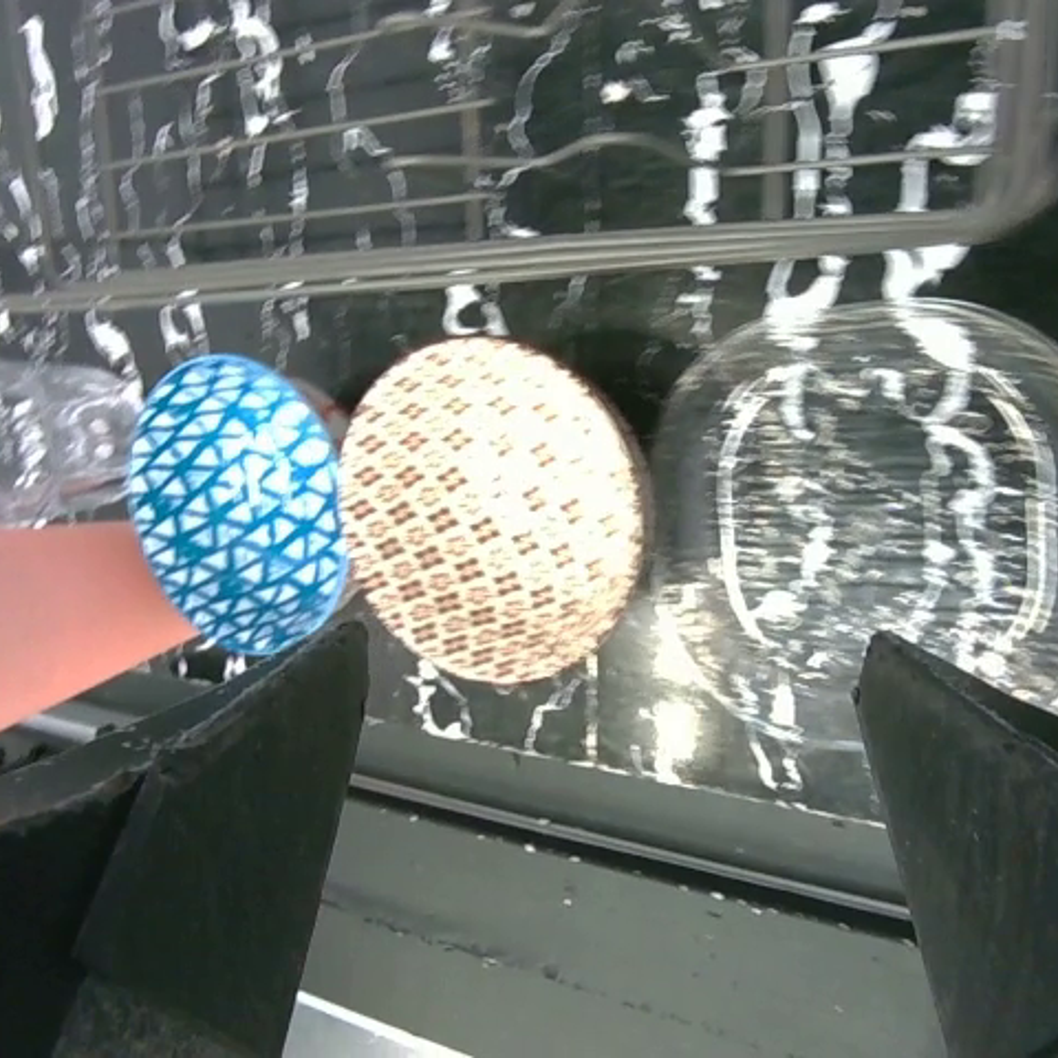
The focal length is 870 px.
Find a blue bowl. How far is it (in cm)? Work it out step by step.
Location: (232, 486)
Opposite edges: (219, 357), (251, 652)
Apparent span = √((251 - 219)² + (652 - 357)²) = 297 px
Physical span ≈ 11.5 cm
Distance = focal length · physical span / apparent span = 870 · 11.5 / 297 = 33.7 cm
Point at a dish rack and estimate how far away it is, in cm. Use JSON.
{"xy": [188, 144], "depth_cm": 38.5}
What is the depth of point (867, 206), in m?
0.273
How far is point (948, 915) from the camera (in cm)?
10.9
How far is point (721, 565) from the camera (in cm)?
31.6
